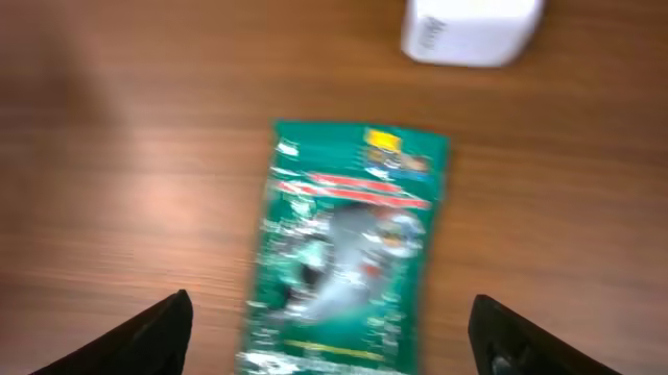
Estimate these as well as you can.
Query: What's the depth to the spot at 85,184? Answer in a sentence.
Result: I'd say 0.297 metres.
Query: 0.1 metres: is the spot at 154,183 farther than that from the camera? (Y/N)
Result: Y.
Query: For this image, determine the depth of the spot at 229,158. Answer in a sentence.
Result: The depth is 0.294 metres.
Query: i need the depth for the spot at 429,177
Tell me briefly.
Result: Around 0.271 metres.
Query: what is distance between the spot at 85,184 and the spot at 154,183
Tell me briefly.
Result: 0.065 metres or so.
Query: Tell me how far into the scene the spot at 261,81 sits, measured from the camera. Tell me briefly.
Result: 0.308 metres or so.
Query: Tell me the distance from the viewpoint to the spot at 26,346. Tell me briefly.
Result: About 0.271 metres.
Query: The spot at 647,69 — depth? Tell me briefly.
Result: About 0.290 metres from the camera.
